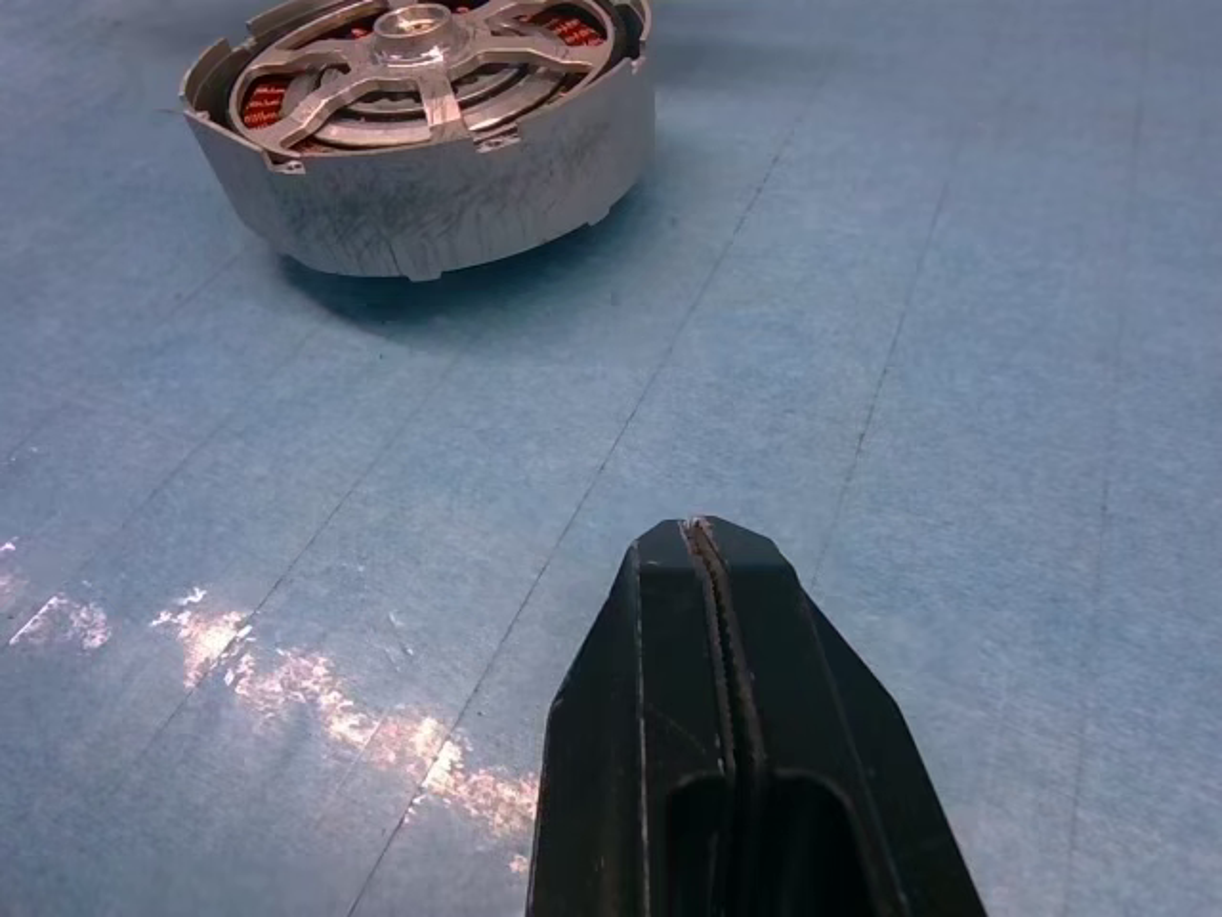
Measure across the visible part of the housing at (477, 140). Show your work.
Real size ≈ 9.0 cm
Endpoints: (197, 140), (653, 140)
Apparent size = 653 - 197 = 456 px
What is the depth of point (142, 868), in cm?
9.6
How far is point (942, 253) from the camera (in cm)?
15.7
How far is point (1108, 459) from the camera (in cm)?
12.5
